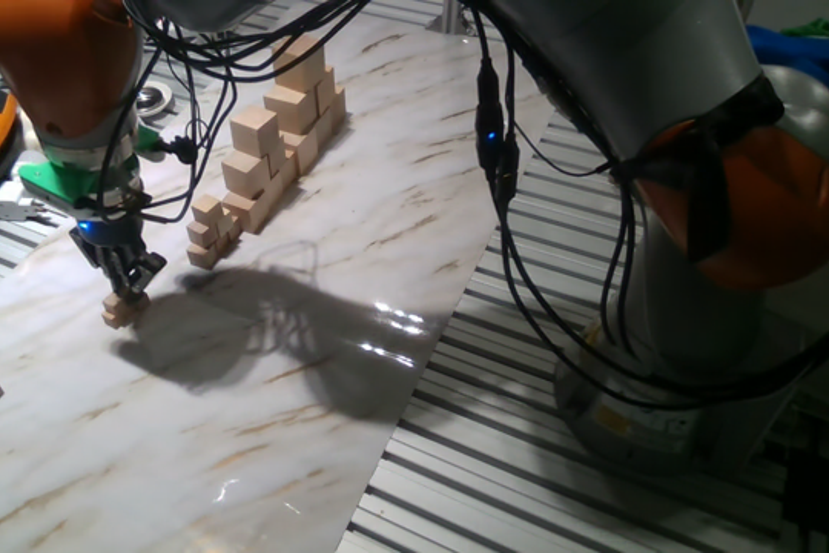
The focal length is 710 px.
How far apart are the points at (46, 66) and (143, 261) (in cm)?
29.4
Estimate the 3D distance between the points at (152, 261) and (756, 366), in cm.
65.7
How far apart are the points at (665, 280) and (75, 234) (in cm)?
68.0
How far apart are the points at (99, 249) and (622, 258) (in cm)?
60.1
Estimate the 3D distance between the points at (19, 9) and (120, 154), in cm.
17.9
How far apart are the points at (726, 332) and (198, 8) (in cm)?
54.1
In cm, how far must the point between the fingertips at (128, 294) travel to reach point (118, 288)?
1.5
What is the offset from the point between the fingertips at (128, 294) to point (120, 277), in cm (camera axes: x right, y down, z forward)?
-0.8, -2.3, -0.7
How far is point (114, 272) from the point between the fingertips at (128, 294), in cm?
3.9
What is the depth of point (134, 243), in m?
0.84
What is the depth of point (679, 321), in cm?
65.7
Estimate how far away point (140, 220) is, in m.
0.84
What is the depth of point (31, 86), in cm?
63.7
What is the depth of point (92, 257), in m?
0.91
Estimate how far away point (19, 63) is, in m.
0.62
